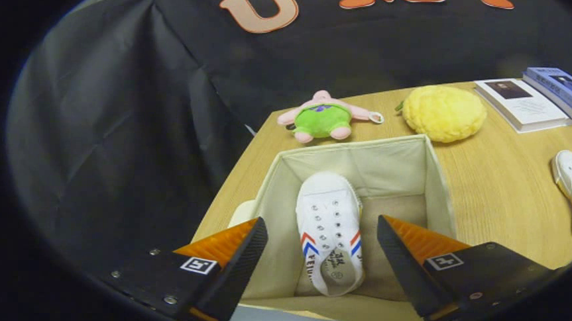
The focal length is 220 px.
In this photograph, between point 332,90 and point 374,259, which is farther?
point 332,90

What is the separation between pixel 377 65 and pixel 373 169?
22.47 inches

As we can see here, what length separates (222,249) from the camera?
10.7cm

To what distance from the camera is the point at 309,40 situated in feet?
2.075

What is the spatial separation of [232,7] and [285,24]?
0.229 m

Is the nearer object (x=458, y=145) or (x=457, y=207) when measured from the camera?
(x=457, y=207)

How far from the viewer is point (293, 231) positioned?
0.269 m

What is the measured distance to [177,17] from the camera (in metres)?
0.641

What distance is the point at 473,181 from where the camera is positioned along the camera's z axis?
0.817 ft

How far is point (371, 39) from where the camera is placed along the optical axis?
560 millimetres

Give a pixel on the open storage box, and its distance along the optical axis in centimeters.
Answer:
(438, 179), 16.5 centimeters

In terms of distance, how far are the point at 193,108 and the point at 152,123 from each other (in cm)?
21.5

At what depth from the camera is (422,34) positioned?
0.475 meters

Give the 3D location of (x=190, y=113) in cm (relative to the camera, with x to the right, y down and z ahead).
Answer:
(-41.3, -21.8, 84.5)

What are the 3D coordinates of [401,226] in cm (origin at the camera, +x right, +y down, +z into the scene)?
(6.9, 4.9, 11.4)

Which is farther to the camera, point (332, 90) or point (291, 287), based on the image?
point (332, 90)

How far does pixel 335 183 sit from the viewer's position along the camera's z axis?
0.255m

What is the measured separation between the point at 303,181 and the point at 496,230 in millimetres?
292

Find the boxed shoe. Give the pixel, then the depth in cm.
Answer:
[328,230], 22.4 cm
